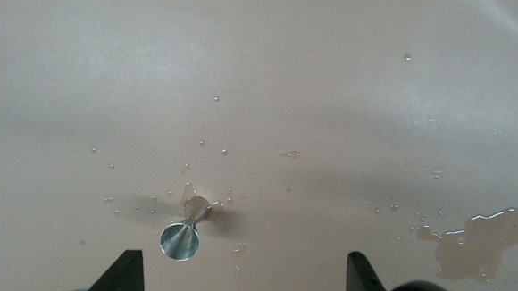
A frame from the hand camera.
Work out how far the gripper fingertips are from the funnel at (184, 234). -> 28.2 cm
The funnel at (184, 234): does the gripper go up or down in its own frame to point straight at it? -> down
